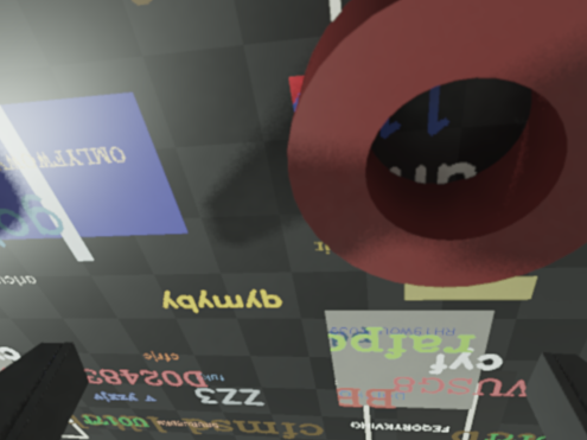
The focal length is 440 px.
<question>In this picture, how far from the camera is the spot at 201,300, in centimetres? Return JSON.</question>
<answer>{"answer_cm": 13.5}</answer>
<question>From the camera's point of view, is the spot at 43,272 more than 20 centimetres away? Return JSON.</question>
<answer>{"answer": false}</answer>
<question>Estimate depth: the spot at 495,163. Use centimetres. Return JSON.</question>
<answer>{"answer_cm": 9.4}</answer>
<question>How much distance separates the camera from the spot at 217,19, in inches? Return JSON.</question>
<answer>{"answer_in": 3.2}</answer>
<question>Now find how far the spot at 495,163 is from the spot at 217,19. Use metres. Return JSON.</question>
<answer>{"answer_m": 0.063}</answer>
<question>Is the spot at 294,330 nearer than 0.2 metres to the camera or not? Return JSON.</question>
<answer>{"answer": true}</answer>
